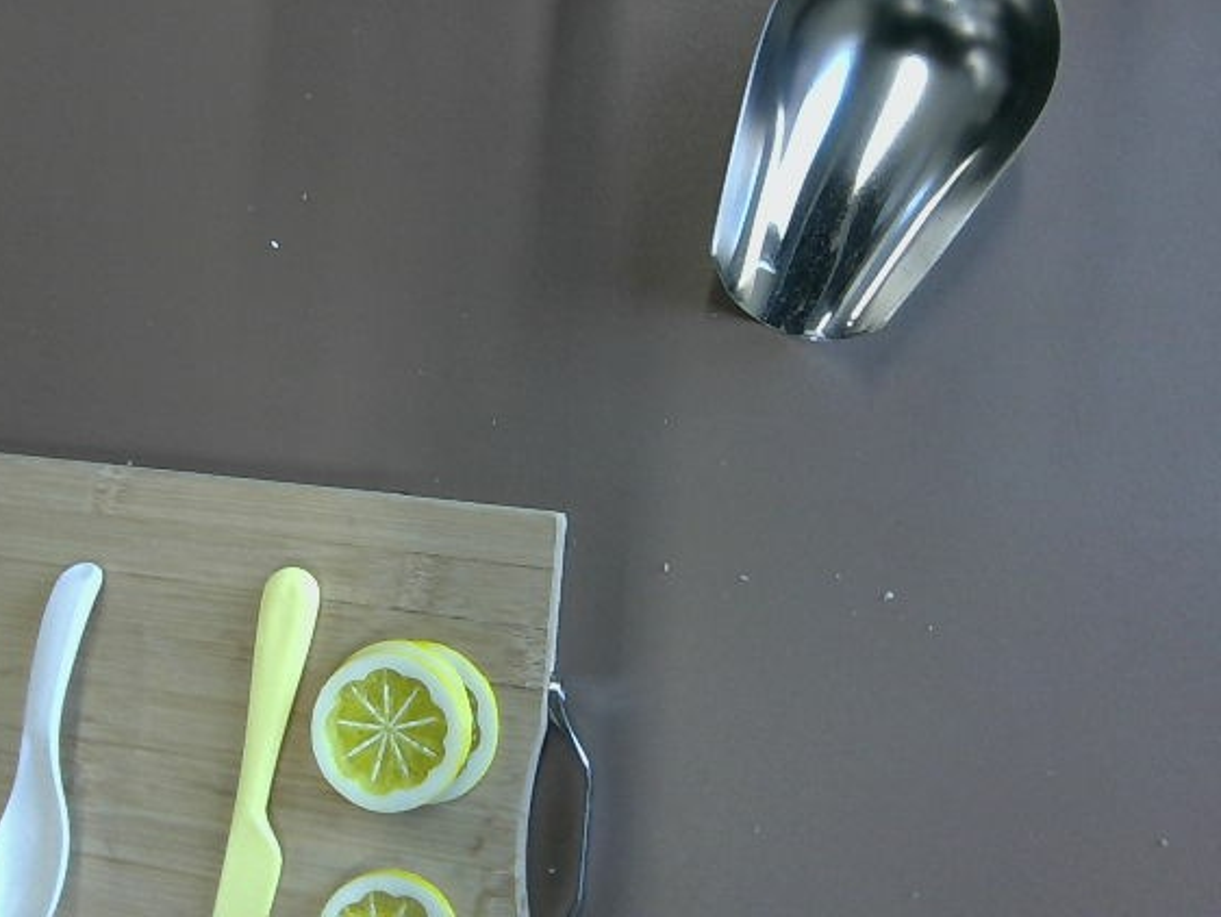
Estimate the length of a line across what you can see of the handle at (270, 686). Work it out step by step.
Real size: about 9.0 cm
Opposite edges: (243, 805), (297, 570)
Apparent size = sqrt((297 - 243)^2 + (805 - 570)^2) = 241 px
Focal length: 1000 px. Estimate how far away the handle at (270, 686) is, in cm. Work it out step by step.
Distance = focal length * real size / apparent size = 1000 * 9.0 / 241 = 37.3 cm
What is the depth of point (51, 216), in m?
0.436
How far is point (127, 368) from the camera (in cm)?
42.4
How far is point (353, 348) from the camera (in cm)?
40.7
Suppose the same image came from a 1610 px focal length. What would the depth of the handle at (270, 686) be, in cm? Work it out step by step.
Distance = focal length * real size / apparent size = 1610 * 9.0 / 241 = 60.1 cm
